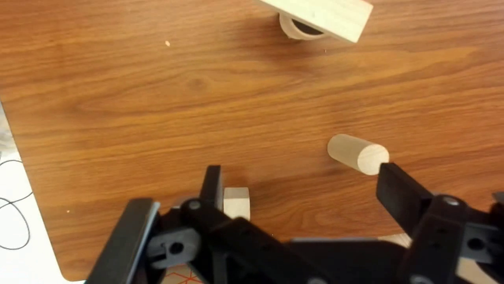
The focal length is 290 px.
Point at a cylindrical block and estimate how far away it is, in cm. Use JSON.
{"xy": [350, 151], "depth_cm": 29.4}
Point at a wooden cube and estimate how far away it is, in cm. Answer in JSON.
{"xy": [236, 204], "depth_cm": 31.5}
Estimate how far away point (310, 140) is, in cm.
33.9
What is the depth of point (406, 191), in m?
0.135
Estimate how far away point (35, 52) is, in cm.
30.3
